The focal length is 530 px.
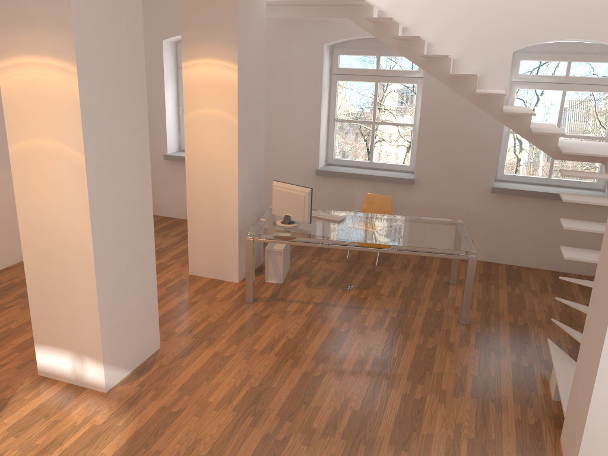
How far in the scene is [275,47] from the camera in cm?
700

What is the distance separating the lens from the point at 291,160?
737 centimetres

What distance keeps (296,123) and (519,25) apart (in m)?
2.96

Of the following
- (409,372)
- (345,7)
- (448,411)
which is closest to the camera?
(448,411)

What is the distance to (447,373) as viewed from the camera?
14.1 feet

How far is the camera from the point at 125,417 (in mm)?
3639

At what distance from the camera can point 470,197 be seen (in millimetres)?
6705

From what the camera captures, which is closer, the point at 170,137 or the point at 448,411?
the point at 448,411

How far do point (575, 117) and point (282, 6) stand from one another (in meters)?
4.78

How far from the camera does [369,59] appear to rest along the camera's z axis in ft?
28.5

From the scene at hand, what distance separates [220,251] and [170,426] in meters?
2.56

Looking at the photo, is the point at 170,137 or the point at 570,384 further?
the point at 170,137

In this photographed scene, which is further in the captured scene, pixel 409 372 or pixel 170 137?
pixel 170 137

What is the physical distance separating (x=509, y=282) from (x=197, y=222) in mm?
3688

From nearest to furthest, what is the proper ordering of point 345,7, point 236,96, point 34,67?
point 34,67 < point 236,96 < point 345,7

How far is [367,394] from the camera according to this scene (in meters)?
3.99

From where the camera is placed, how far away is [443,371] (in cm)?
433

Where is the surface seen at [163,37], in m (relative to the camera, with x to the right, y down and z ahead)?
(-2.00, -2.72, 7.49)

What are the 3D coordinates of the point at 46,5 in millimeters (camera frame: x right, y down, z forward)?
(-1545, -1338, 3161)

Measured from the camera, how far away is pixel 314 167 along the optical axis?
7.28 m

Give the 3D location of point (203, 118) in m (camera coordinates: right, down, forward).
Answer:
(-1.05, -1.14, 5.50)

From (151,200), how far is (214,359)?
1.40 m

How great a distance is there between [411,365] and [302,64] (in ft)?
14.0
